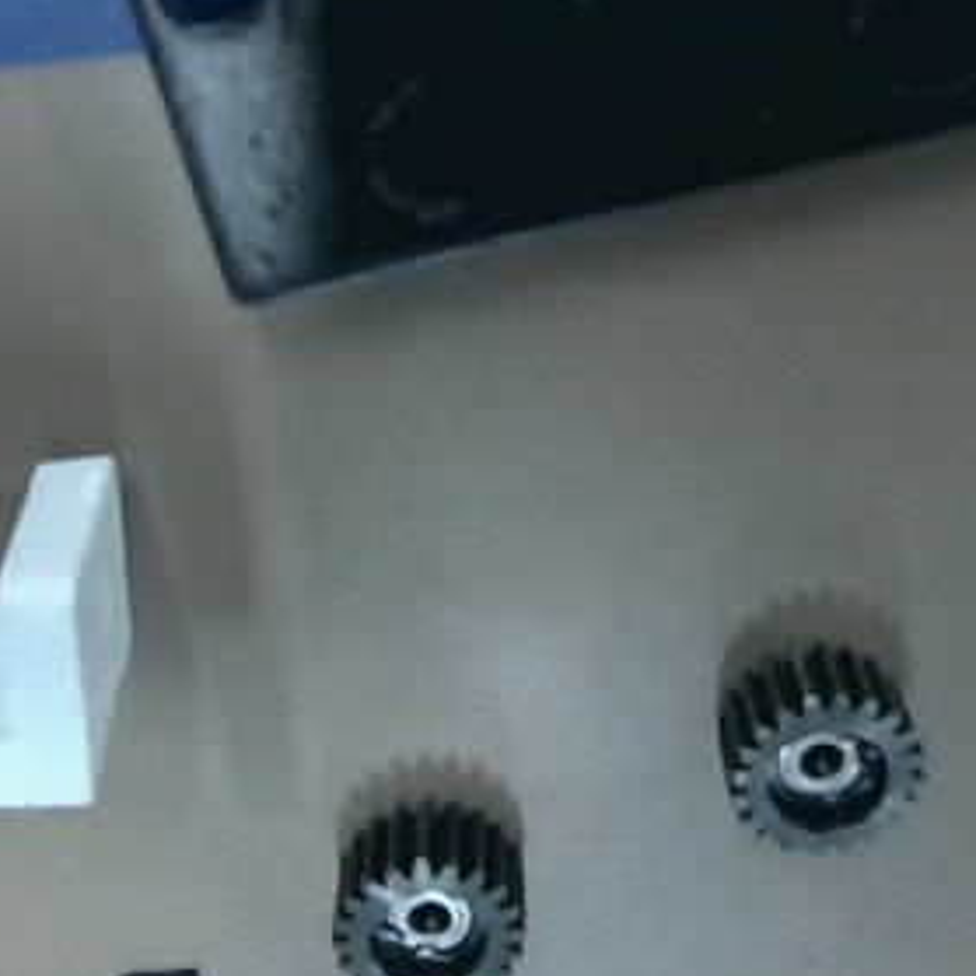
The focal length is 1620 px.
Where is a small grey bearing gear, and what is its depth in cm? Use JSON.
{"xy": [428, 932], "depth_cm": 19.0}
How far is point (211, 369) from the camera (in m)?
0.166
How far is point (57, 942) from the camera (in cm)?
19.5
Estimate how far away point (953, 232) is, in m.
0.165
